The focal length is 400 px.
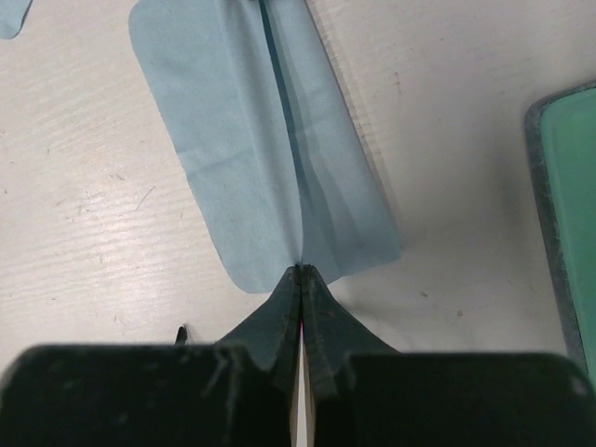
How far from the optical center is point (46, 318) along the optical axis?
220 mm

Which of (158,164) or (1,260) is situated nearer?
(158,164)

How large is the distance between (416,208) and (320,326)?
91 mm

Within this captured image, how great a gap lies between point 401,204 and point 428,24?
0.067 meters

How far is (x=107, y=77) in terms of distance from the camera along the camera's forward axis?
17.9 centimetres

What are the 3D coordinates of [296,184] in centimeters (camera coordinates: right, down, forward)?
(-0.1, -1.6, 16.5)

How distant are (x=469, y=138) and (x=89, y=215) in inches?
6.95

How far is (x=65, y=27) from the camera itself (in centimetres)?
17.8

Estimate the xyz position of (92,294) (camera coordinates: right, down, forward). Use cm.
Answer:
(-10.7, 3.7, 20.9)

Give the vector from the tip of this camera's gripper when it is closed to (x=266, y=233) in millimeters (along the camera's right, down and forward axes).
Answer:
(-14, -14, 29)

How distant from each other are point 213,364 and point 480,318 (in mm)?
161

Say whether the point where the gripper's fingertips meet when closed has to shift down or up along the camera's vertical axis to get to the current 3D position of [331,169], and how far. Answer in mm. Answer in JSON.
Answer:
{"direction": "up", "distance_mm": 40}

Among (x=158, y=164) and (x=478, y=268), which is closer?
(x=478, y=268)

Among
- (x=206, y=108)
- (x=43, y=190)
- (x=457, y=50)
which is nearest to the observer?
(x=457, y=50)

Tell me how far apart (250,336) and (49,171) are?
6.65 inches

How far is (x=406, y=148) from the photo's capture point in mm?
157

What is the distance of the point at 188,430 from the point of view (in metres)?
0.028

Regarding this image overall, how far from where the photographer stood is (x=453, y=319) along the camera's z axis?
16.9cm

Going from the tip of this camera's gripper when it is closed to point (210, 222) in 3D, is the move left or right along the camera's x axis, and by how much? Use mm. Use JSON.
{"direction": "left", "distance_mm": 40}

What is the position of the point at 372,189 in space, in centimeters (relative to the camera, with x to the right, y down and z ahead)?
(3.0, -1.4, 16.1)

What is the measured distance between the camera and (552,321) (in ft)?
0.526

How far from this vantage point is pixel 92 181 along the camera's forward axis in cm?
19.3

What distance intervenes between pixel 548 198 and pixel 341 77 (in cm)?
8.8

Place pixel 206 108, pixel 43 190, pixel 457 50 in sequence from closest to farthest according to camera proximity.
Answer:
pixel 457 50 < pixel 206 108 < pixel 43 190

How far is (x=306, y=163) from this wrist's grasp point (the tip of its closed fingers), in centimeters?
4.5

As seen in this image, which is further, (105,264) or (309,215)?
(105,264)

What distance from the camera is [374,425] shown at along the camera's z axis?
0.093 ft
